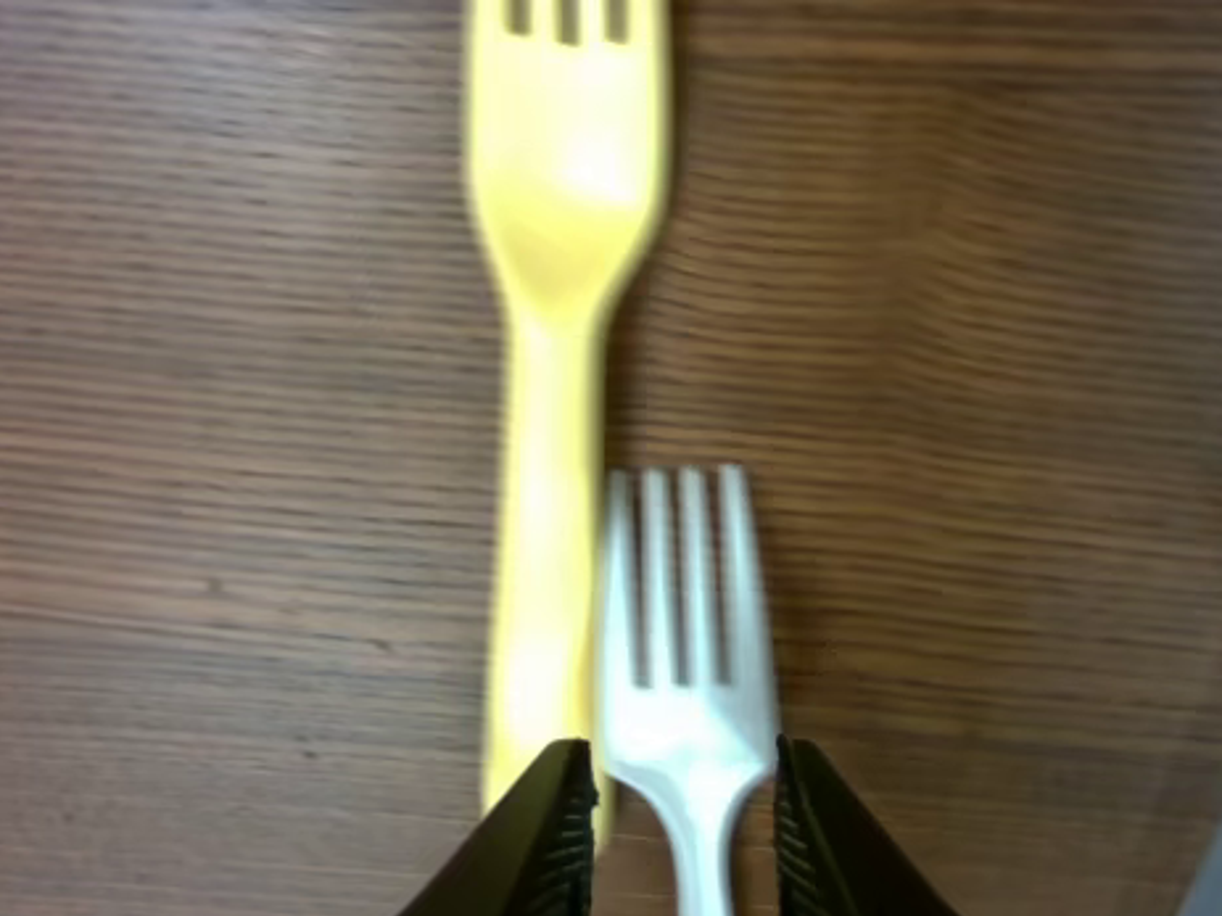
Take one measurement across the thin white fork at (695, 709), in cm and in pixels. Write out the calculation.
True size ≈ 2.7 cm
Endpoints: (600, 716), (773, 704)
Size in pixels = √((773 − 600)² + (716 − 704)²) = 173 px
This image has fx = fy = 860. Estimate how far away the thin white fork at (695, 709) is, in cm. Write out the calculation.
Depth = focal length × true size / size in pixels = 860 × 2.7 / 173 = 13.4 cm
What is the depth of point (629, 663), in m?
0.131
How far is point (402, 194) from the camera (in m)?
0.118
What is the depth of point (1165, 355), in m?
0.121
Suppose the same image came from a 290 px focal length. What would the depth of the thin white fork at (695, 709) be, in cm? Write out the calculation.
Depth = focal length × true size / size in pixels = 290 × 2.7 / 173 = 4.5 cm
